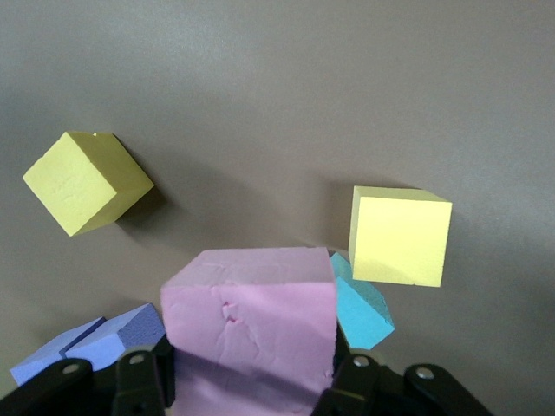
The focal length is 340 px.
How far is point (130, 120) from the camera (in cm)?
30.8
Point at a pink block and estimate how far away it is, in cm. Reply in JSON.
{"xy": [251, 330], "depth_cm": 11.5}
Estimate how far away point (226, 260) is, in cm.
14.1
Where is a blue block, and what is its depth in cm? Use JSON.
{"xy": [359, 307], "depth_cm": 24.7}
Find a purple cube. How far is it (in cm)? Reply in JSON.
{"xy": [96, 342], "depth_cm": 28.9}
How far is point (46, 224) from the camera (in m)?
0.34
